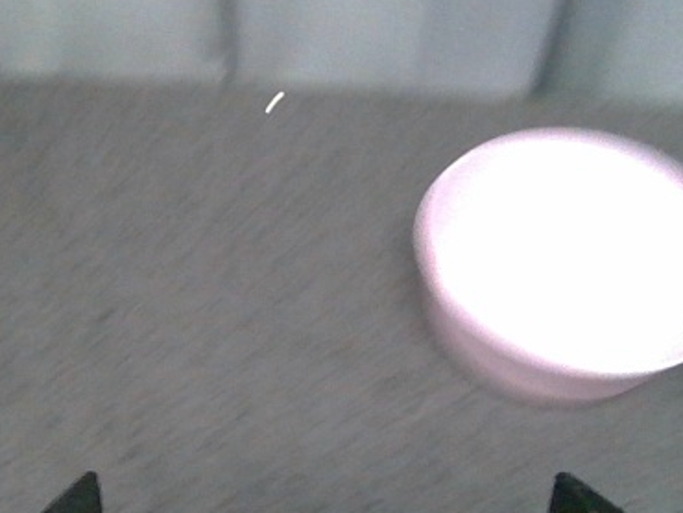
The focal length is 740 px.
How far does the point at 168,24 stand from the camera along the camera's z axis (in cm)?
39.4

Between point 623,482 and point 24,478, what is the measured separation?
0.23m

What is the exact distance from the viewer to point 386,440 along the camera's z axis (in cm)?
28.8

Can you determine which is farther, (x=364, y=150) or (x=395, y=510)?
(x=364, y=150)

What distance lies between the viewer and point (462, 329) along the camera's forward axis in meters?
0.29

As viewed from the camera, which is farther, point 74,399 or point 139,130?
point 139,130

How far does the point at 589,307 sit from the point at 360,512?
0.444 feet

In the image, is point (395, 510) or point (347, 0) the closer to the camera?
point (395, 510)

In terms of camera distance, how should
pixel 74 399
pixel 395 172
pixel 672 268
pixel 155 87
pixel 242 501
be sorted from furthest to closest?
pixel 155 87 → pixel 395 172 → pixel 672 268 → pixel 74 399 → pixel 242 501

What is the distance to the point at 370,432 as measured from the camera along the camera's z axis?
0.951 feet

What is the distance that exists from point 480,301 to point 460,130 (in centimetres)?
11.3

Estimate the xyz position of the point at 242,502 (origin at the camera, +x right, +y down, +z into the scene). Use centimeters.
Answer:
(-3.7, 9.3, 26.9)

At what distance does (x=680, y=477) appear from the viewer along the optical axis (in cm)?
28.3

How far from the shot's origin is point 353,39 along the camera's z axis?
1.337 ft

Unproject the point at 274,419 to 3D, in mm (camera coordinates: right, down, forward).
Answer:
(-27, 66, 292)

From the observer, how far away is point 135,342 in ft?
1.03

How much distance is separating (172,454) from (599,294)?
0.19 metres

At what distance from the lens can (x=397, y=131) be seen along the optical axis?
1.312ft

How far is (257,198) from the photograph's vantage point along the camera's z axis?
0.37m

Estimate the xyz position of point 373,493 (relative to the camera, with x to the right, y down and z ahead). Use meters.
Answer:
(0.012, 0.090, 0.274)

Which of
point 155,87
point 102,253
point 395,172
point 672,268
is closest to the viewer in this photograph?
point 672,268

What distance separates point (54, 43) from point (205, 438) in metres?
0.25

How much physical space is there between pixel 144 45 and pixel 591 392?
0.29m
